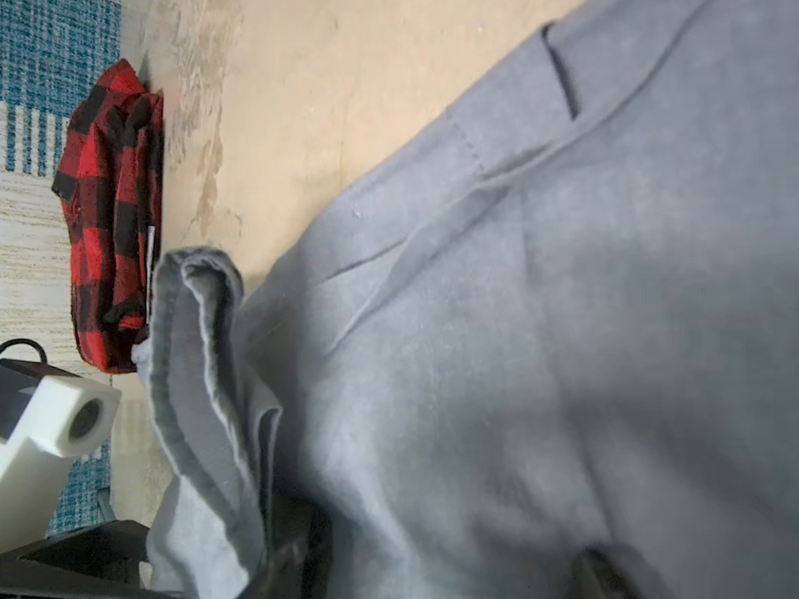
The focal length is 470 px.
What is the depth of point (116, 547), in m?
0.234
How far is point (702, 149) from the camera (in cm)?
7.7
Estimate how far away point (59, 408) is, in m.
0.205
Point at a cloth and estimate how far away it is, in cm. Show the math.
Location: (109, 171)
Edge pixels: (102, 370), (110, 67)
Apparent span = sqrt((110 - 102)^2 + (370 - 67)^2) = 303 px
Actual span ≈ 23.1 cm
Distance from the camera = focal length * actual span / apparent span = 470 * 23.1 / 303 = 35.8 cm
